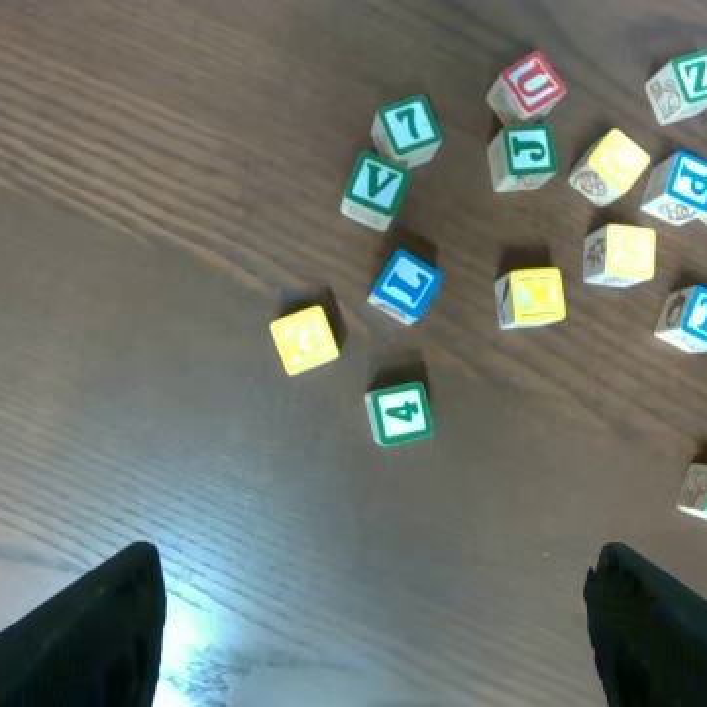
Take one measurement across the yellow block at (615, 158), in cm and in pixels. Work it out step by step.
Real size ~ 2.9 cm
Endpoints: (600, 145), (637, 176)
Size in the image = sqrt((637 - 600)**2 + (176 - 145)**2) = 48 px
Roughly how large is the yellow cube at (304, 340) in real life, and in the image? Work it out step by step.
Real size ~ 3.1 cm
Endpoints: (294, 312), (314, 366)
Size in the image = sqrt((314 - 294)**2 + (366 - 312)**2) = 58 px
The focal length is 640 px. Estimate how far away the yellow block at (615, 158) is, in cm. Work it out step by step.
Depth = focal length * real size / size in the image = 640 * 2.9 / 48 = 38.7 cm
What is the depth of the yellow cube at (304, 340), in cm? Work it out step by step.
Depth = focal length * real size / size in the image = 640 * 3.1 / 58 = 34.2 cm
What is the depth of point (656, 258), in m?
0.406
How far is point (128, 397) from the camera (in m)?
0.362
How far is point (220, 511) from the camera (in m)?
0.364
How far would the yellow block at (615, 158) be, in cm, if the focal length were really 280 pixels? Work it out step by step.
Depth = focal length * real size / size in the image = 280 * 2.9 / 48 = 16.9 cm
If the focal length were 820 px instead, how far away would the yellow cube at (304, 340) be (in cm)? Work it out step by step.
Depth = focal length * real size / size in the image = 820 * 3.1 / 58 = 43.8 cm
